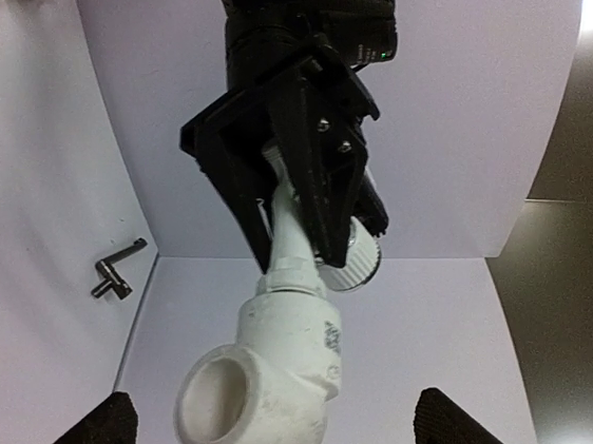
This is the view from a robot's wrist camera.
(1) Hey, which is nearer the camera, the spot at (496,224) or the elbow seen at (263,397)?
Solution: elbow seen at (263,397)
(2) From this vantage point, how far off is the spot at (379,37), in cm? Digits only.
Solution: 22.6
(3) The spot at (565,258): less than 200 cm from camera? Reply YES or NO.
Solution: YES
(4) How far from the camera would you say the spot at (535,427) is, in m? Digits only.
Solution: 0.659
